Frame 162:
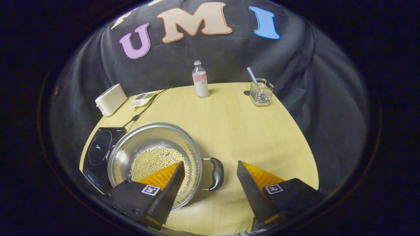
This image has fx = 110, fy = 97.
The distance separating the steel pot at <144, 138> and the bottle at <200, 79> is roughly 342 mm.
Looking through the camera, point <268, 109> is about 389 mm away.
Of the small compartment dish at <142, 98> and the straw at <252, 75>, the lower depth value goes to the straw.
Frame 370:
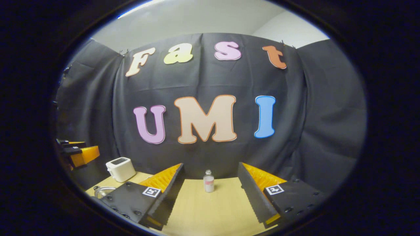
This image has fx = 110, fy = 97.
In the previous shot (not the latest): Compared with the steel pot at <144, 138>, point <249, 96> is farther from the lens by 175 mm.
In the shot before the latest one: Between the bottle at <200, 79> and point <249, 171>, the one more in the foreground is point <249, 171>.
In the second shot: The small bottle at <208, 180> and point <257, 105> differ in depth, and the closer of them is the small bottle at <208, 180>.
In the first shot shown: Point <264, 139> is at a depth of 286 mm.
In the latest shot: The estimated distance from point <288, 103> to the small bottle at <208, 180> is 754 mm.
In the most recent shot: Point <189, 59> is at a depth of 563 mm.
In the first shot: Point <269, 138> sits 287 mm from the camera.
